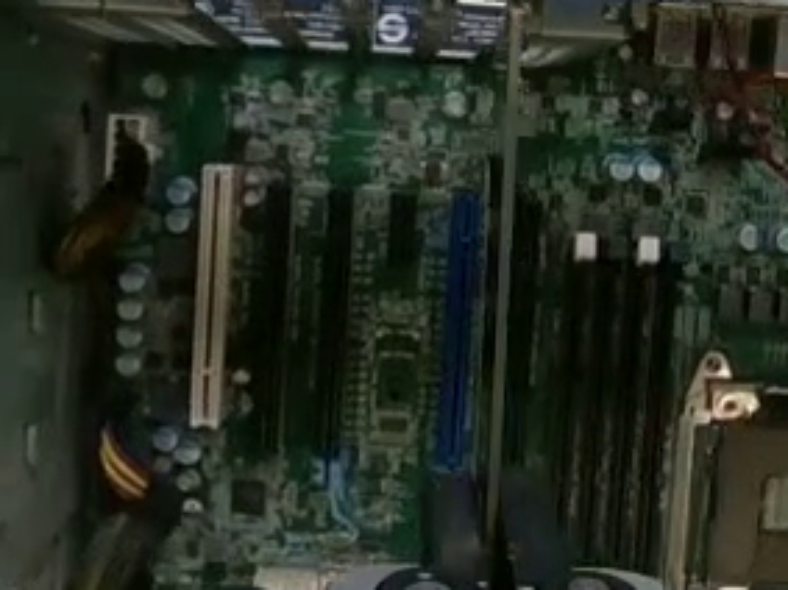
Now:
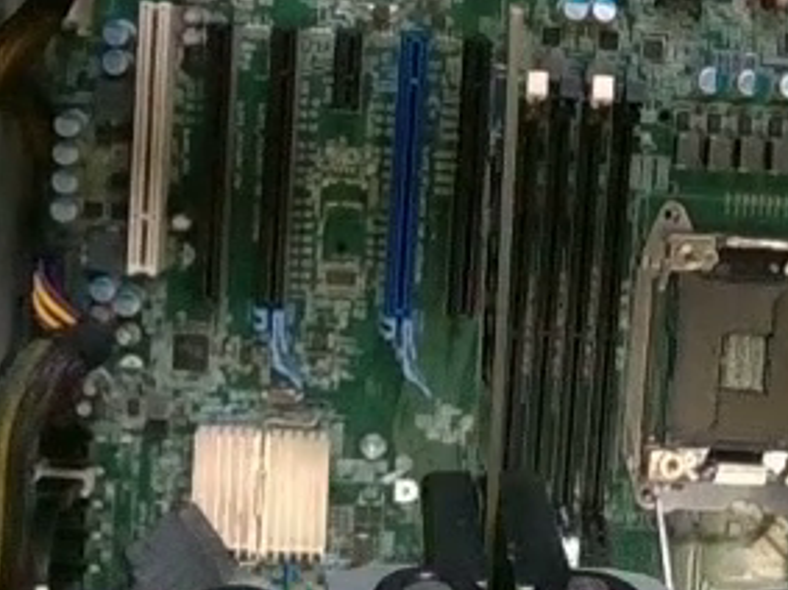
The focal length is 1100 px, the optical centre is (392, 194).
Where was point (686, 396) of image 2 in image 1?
[727, 538]
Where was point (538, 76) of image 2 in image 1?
[586, 237]
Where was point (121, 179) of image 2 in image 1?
[182, 332]
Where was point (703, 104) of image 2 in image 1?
[743, 257]
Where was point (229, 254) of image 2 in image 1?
[287, 403]
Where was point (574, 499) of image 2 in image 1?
out of view
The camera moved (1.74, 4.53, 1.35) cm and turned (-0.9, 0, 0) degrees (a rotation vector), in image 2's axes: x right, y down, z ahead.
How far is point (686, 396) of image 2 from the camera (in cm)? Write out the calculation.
Match in image 1: (727, 538)
Lens distortion: small
With the camera's turn undone = (727, 538) rotated by (0.9, 0, 0) degrees = (725, 519)
Disparity in y = 519 - 396 = 123 px
Pixels from centre = 519 - 194 = 325 px
Depth = (focal length * move down - pixels from centre * move ahead) / disparity = (1100 * 4.53 - 325 * 1.35) / 123 = (4983 - 438.75) / 123 = 4544.25 / 123 = 36.9 cm
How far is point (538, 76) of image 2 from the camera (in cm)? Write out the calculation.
Match in image 1: (586, 237)
Lens distortion: small
With the camera's turn undone = (586, 237) rotated by (0.9, 0, 0) degrees = (586, 220)
Disparity in y = 220 - 76 = 144 px
Pixels from centre = 220 - 194 = 26 px
Depth = (focal length * move down - pixels from centre * move ahead) / disparity = (1100 * 4.53 - 26 * 1.35) / 144 = (4983 - 35.1) / 144 = 4947.9 / 144 = 34.4 cm
